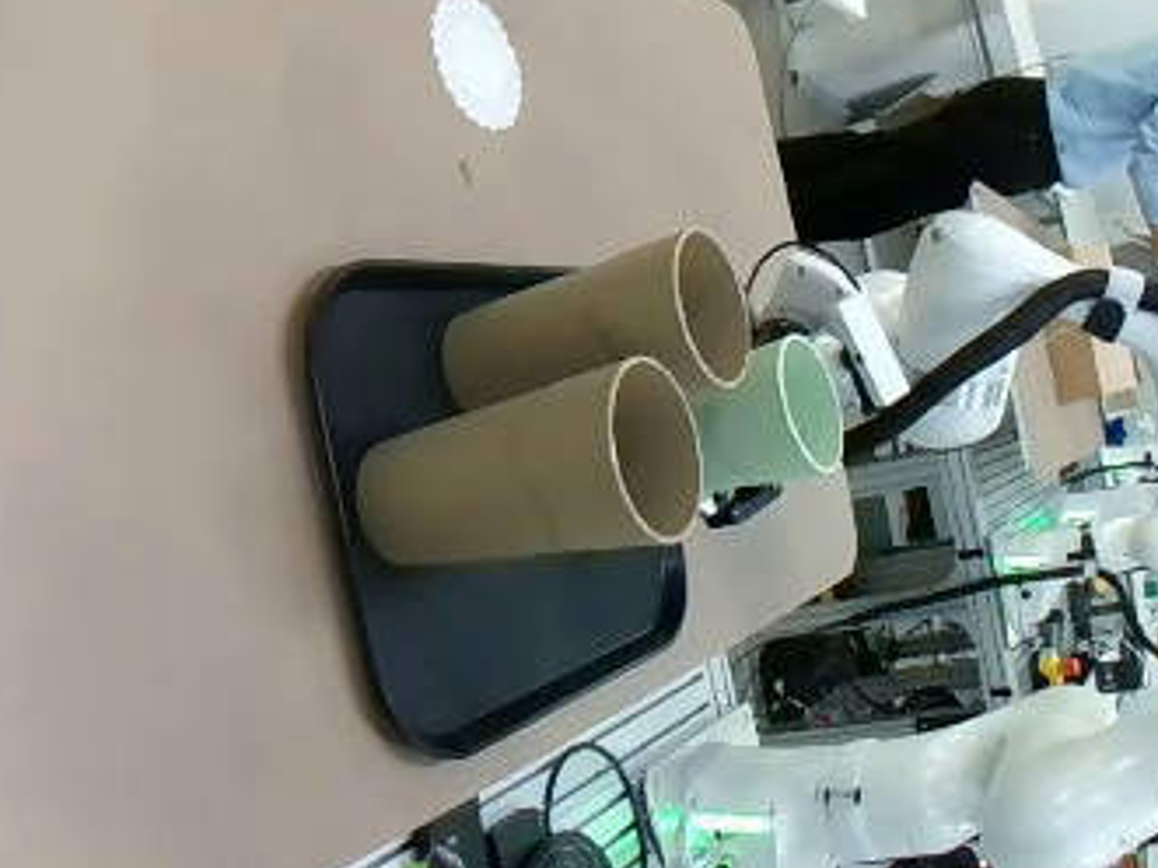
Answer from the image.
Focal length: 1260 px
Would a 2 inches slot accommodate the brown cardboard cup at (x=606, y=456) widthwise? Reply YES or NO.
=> NO
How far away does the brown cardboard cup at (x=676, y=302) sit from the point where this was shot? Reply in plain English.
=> It's 24.7 inches away.
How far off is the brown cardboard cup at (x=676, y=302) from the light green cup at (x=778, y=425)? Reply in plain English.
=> It comes to 5.9 inches.
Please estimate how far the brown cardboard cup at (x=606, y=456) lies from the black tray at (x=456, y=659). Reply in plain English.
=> 7.4 inches or so.
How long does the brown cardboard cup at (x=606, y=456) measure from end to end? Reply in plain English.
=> Somewhere around 6.7 inches.
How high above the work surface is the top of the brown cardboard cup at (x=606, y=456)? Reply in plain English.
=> Its top is 6.3 inches up.
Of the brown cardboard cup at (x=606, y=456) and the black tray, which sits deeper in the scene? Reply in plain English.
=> The black tray is the more distant one.
